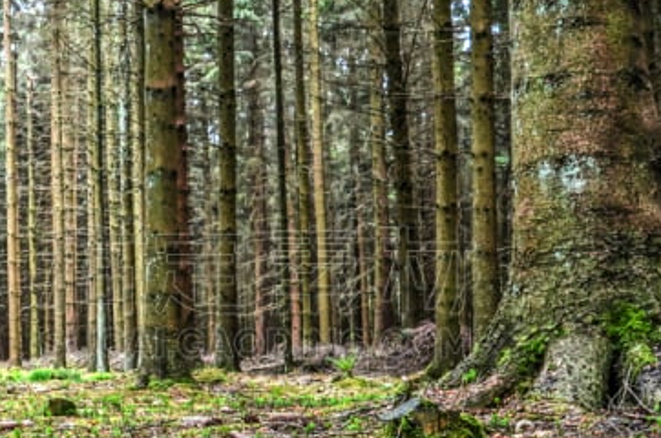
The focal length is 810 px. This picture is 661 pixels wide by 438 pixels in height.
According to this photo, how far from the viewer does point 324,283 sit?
17412 mm

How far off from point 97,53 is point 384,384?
28.2ft

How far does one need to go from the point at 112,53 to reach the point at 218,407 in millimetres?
15202

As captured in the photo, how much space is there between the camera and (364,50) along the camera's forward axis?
904 inches

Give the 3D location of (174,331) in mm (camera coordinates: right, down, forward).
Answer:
(-1755, 1262, 8896)

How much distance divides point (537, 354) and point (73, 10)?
14727mm

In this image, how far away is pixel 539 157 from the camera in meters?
5.47

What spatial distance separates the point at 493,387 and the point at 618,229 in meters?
1.25

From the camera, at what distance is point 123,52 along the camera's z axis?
52.3 ft

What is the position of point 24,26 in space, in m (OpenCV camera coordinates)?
(-9.22, -5.75, 24.30)

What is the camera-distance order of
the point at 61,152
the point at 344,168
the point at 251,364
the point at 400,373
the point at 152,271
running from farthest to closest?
the point at 344,168, the point at 61,152, the point at 251,364, the point at 400,373, the point at 152,271

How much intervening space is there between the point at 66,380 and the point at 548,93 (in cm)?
816

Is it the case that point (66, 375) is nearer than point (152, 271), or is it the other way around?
point (152, 271)

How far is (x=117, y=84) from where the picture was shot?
1735cm

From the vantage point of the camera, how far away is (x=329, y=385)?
9168 mm

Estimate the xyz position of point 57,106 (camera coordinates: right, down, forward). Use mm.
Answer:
(-5746, -2338, 16878)

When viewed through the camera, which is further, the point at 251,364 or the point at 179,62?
the point at 251,364

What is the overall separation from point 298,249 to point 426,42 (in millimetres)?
6802

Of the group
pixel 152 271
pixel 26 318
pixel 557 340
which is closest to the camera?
pixel 557 340

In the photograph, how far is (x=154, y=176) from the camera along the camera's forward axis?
908 centimetres

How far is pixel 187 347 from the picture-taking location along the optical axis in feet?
29.8

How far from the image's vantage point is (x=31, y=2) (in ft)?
75.2
